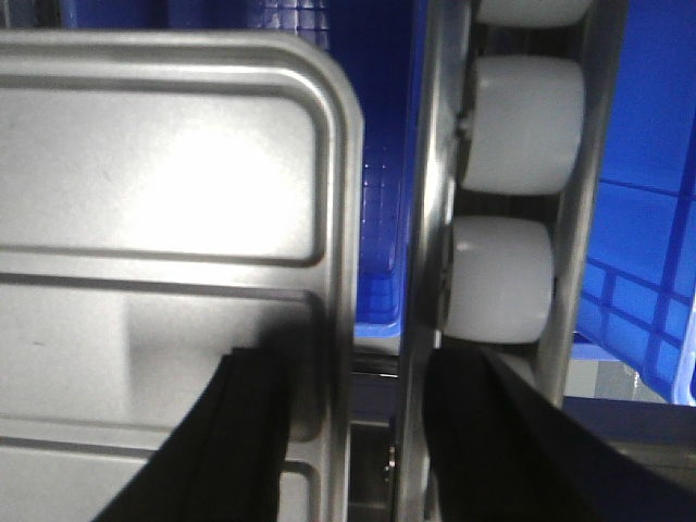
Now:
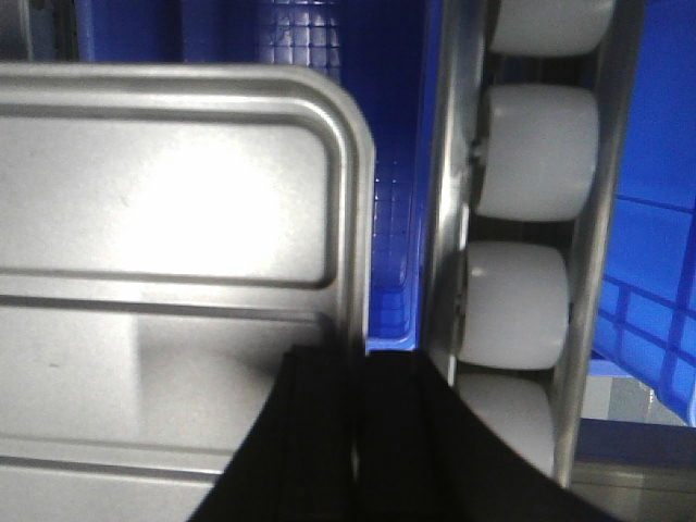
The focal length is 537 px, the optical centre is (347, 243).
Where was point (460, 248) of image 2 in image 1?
[446, 222]
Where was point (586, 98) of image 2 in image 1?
[573, 69]
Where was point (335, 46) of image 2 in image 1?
[324, 29]
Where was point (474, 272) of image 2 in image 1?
[460, 246]
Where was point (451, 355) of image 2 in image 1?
[437, 329]
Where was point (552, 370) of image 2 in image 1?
[537, 343]
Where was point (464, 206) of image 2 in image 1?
[450, 179]
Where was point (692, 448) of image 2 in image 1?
[674, 424]
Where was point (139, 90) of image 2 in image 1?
[118, 57]
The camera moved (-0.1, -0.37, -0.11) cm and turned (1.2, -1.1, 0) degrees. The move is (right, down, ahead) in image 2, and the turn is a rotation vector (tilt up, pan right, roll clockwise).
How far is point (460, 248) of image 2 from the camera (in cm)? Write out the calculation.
Same point in image 1: (446, 222)
Lens distortion: small
With the camera's turn undone = (446, 222) rotated by (-1.2, 1.1, 0) degrees = (457, 233)
Shift in y = 233 - 248 = -15 px
Pixels from centre = 233 - 243 = -10 px
Depth = (focal length * move down - pixels from centre * move ahead) / shift = (537 * (-0.37) - (-10) * (-0.11)) / (-15) = (-198.69 - 1.1) / (-15) = -199.79 / (-15) = 13.3 cm
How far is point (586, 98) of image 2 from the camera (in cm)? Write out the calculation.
Same point in image 1: (573, 69)
Lens distortion: small
With the camera's turn undone = (573, 69) rotated by (-1.2, 1.1, 0) degrees = (584, 80)
Shift in y = 80 - 98 = -18 px
Pixels from centre = 80 - 243 = -163 px
Depth = (focal length * move down - pixels from centre * move ahead) / shift = (537 * (-0.37) - (-163) * (-0.11)) / (-18) = (-198.69 - 17.93) / (-18) = -216.62 / (-18) = 12.0 cm
